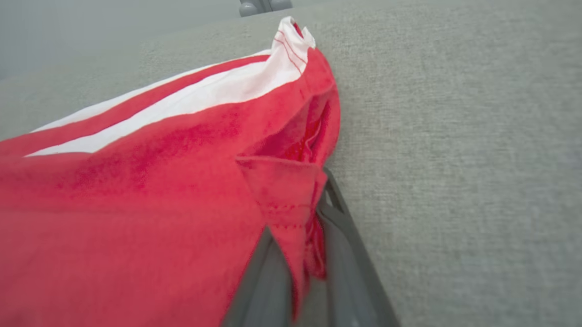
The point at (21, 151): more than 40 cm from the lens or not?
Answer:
no
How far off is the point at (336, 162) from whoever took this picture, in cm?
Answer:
11.7 cm
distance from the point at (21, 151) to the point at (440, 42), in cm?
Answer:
28.1 cm
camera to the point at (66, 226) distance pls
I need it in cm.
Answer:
12.4 cm
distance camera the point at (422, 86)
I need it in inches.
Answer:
5.0 in
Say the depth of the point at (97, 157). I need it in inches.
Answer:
5.4 in
